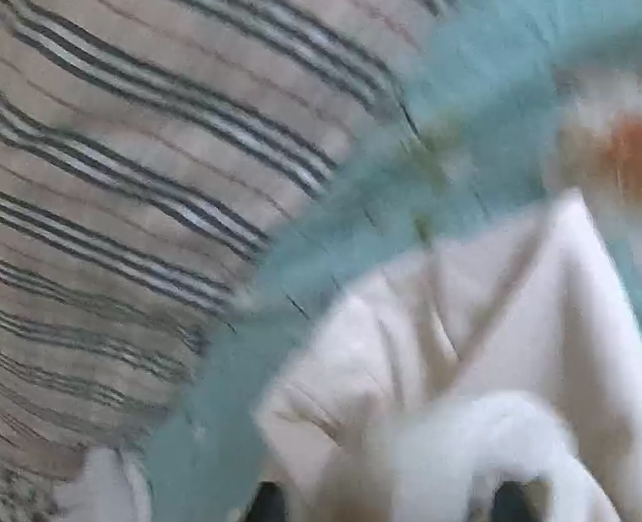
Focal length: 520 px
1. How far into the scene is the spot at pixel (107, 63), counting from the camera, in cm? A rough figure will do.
32 centimeters.
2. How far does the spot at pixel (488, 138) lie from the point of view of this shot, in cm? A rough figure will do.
25 centimeters.
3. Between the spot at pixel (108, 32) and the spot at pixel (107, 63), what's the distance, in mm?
23 millimeters.
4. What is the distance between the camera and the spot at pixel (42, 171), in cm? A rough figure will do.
37 centimeters.
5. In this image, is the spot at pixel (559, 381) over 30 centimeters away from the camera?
No.
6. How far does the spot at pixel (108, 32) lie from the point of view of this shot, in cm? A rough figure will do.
31 centimeters.
